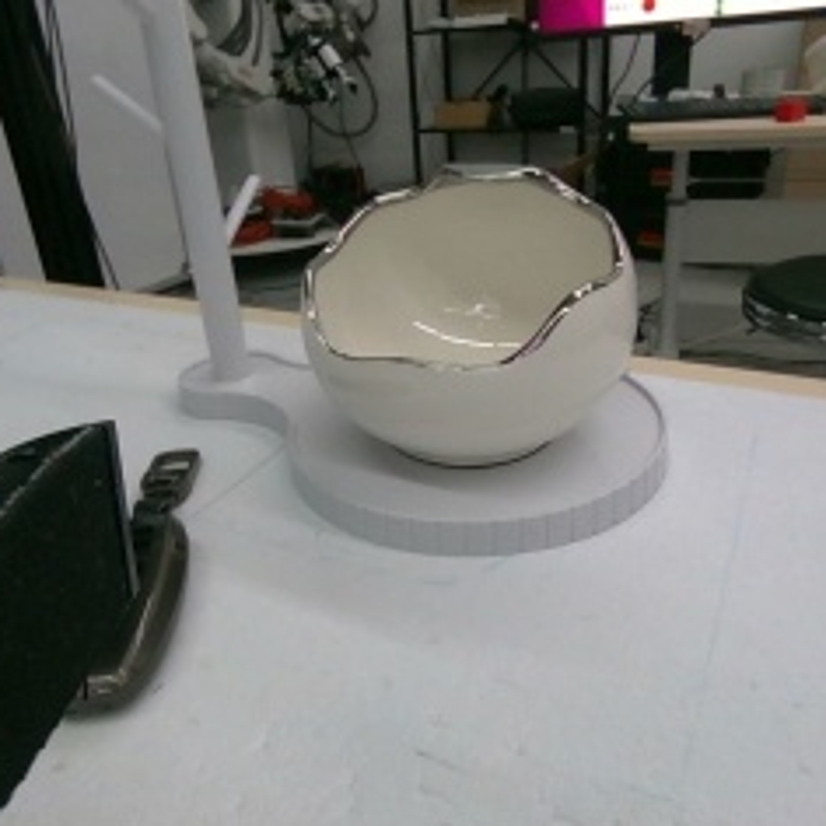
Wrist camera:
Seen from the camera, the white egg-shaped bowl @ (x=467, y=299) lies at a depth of 36 cm.
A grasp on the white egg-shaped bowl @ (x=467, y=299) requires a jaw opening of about 12 cm.
